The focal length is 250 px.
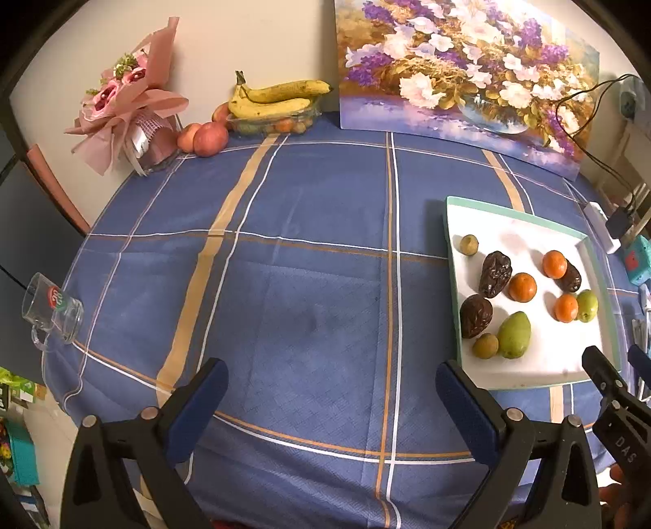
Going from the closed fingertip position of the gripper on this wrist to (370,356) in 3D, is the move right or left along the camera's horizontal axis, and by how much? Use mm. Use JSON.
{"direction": "right", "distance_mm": 38}

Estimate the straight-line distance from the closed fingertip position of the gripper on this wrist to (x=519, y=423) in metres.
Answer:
0.099

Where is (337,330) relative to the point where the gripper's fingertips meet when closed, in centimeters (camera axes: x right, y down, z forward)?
(0.9, 0.8, 10.8)

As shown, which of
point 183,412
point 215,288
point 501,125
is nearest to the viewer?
point 183,412

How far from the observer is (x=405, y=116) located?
1.237 ft

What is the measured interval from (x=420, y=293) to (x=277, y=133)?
0.419 metres

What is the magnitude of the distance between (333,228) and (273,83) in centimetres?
40.3

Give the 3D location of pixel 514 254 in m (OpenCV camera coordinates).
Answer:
(0.247, -0.043, 0.264)

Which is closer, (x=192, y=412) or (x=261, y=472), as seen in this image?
(x=192, y=412)

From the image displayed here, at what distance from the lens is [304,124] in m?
0.414

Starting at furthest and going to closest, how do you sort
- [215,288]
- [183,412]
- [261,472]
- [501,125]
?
[501,125]
[215,288]
[261,472]
[183,412]

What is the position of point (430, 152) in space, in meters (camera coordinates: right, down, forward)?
(0.179, -0.235, 0.368)

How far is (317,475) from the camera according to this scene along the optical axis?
0.563 ft

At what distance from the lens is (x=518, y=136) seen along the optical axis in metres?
0.333

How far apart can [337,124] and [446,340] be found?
450mm

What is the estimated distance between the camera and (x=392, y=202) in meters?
0.313

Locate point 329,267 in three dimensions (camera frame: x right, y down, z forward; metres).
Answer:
(0.001, -0.021, 0.273)

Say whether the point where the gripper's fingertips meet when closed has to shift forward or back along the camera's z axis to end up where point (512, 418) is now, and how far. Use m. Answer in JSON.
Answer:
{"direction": "back", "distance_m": 0.072}

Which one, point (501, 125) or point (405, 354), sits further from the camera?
point (501, 125)

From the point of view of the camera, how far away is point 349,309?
24.8 cm

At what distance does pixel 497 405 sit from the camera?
0.066 metres

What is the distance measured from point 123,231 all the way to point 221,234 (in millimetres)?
248

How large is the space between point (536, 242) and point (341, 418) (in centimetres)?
35.4

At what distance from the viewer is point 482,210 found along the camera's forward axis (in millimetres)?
279

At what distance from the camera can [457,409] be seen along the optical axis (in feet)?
0.262

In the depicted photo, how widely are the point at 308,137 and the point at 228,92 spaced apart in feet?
0.854
